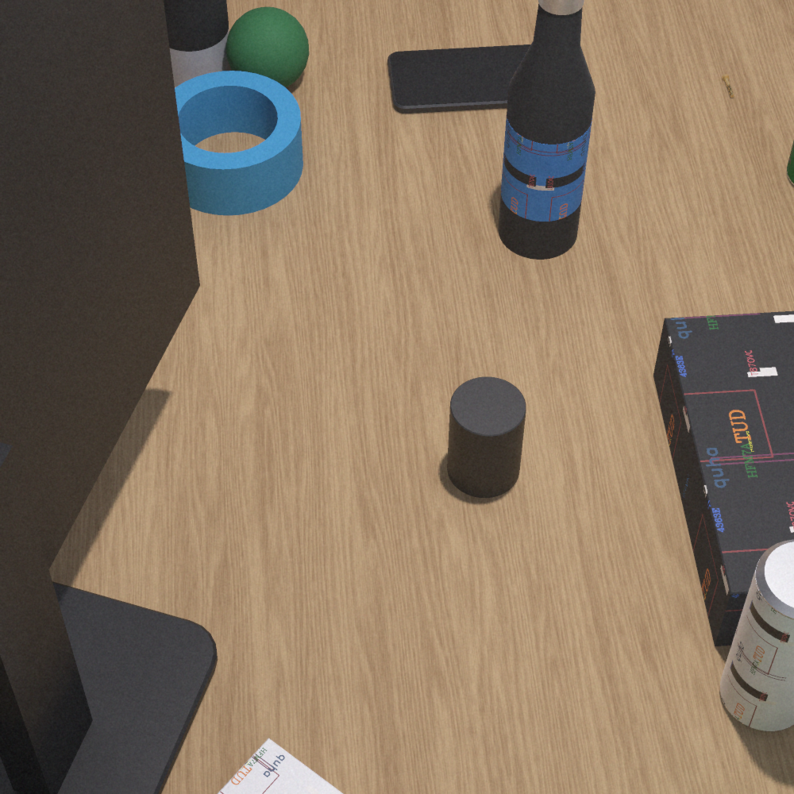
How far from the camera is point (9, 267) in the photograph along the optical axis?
30.92 inches

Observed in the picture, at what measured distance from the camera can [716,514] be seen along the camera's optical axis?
3.334ft

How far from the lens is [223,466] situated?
3.656ft

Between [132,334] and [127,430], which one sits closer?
[132,334]

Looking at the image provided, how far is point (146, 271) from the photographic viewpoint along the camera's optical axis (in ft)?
3.166

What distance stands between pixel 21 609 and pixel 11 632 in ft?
0.042

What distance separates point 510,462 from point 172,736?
0.909 ft

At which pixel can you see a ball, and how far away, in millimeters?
(268, 45), 1301 millimeters

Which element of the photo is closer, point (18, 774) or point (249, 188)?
point (18, 774)

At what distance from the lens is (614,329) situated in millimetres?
1192

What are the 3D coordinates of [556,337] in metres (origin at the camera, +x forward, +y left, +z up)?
(1.187, -0.114, 0.042)

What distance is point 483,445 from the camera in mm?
1054

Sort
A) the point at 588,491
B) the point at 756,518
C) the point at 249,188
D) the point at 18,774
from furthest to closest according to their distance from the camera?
the point at 249,188 → the point at 588,491 → the point at 756,518 → the point at 18,774

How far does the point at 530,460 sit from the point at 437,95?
0.364 metres

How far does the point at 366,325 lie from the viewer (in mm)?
1194

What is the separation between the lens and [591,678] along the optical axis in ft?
3.329

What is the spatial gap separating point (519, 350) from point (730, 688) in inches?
12.02

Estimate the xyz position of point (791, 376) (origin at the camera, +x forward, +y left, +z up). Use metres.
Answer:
(1.085, -0.258, 0.013)
